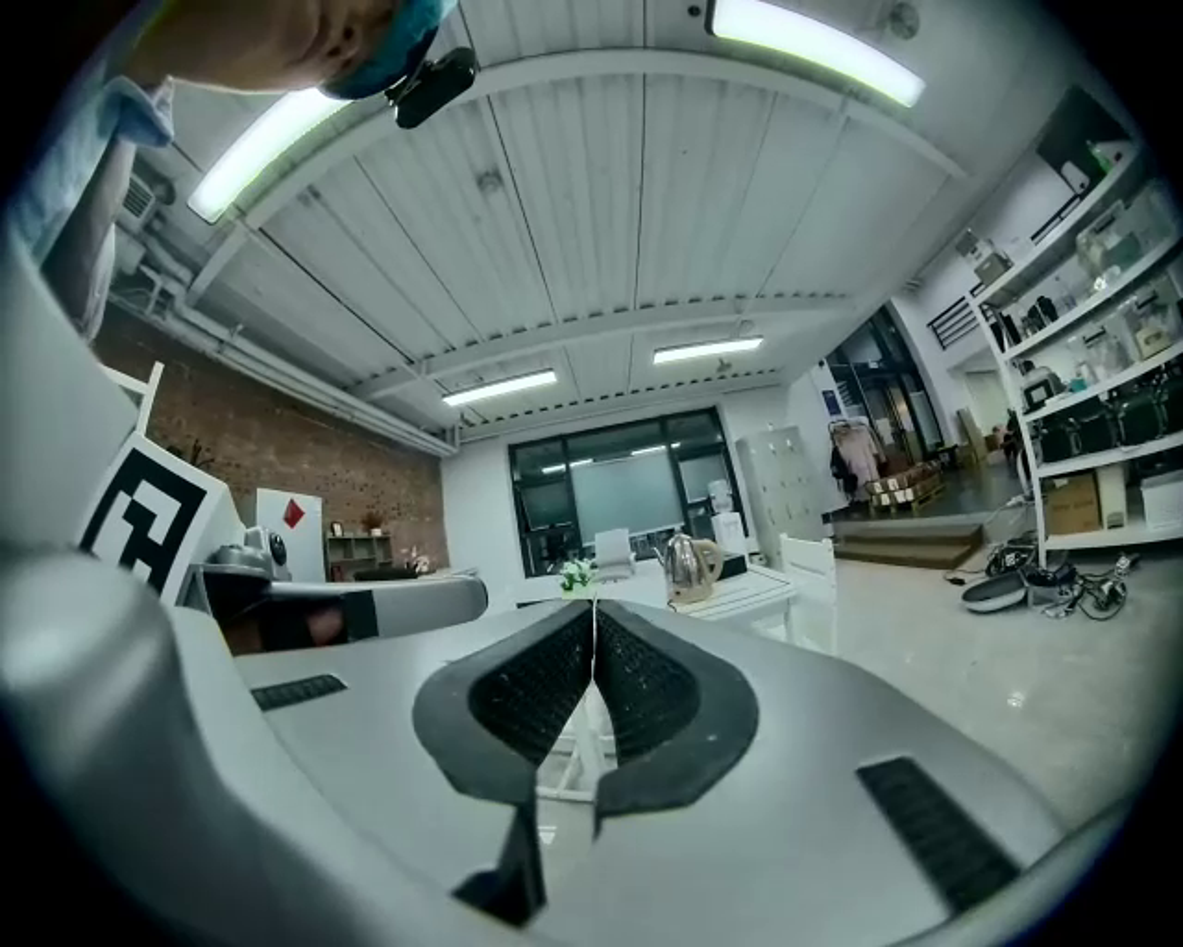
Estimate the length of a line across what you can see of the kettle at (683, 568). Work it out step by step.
Actual span ≈ 17.7 cm
Opposite edges: (662, 562), (715, 579)
Apparent span = √((715 − 662)² + (579 − 562)²) = 56 px
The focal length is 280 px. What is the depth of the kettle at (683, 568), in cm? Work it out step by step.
Depth = focal length × actual span ÷ apparent span = 280 × 17.7 ÷ 56 = 88.5 cm
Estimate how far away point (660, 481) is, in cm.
436.0
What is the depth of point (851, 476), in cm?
344.4
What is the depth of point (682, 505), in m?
4.237
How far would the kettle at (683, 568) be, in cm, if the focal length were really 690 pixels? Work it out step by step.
Depth = focal length × actual span ÷ apparent span = 690 × 17.7 ÷ 56 = 218.1 cm
